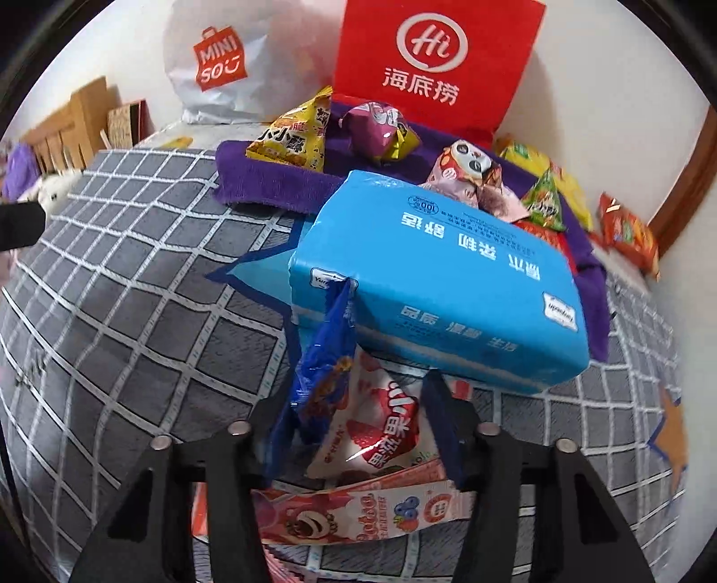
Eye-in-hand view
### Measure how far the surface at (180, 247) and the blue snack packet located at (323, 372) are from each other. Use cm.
Measured in 3D, the distance from the surface at (180, 247) to the blue snack packet located at (323, 372) is 15.6 cm.

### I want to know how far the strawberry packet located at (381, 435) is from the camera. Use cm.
The distance between the lens and the strawberry packet located at (381, 435) is 11.2 cm.

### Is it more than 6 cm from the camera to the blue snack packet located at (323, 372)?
yes

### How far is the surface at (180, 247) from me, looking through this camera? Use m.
The estimated depth of the surface at (180, 247) from the camera is 0.165 m.

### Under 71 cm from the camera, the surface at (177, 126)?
yes

